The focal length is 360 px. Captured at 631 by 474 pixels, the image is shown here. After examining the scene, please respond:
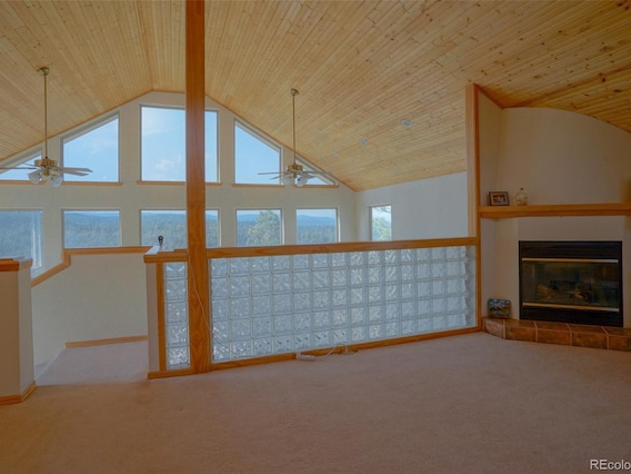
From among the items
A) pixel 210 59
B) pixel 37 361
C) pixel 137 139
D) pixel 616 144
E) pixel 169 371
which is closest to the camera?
pixel 169 371

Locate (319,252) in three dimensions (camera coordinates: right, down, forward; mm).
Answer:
(32, 135, 3221)

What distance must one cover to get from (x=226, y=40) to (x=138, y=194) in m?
3.62

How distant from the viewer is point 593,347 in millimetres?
3353

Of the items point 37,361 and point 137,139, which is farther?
point 137,139

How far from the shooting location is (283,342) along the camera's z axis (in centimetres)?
312

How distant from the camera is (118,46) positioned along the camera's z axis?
457 centimetres

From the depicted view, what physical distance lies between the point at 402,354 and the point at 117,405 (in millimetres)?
2247

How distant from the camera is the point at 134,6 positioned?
396 cm

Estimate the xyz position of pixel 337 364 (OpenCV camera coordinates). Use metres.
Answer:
(0.18, 1.05, 2.97)

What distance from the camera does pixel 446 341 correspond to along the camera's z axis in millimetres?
3563

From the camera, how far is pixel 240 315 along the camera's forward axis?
2.98 meters

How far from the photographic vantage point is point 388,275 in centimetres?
353

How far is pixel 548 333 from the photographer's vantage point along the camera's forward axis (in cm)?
351

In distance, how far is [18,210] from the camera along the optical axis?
6.37 metres

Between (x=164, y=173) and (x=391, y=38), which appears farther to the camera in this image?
(x=164, y=173)

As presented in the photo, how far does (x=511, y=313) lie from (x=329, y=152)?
14.6 ft

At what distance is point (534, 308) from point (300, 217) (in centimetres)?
525

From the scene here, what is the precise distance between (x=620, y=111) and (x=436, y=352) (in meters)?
2.86

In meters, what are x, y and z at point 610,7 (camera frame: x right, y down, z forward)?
(2.12, -1.65, 2.64)

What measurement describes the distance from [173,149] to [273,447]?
6.69 meters

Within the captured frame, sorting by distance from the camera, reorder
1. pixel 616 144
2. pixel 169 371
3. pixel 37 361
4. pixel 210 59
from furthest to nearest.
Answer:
pixel 210 59 > pixel 37 361 > pixel 616 144 > pixel 169 371
